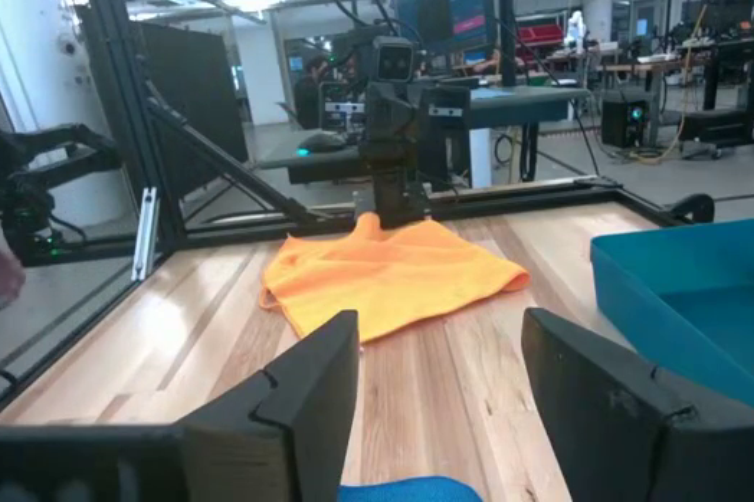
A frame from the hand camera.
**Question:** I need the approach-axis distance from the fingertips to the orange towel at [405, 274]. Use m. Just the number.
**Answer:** 0.400

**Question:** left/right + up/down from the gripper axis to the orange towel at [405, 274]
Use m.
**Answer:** 0.002 to the right and 0.167 down

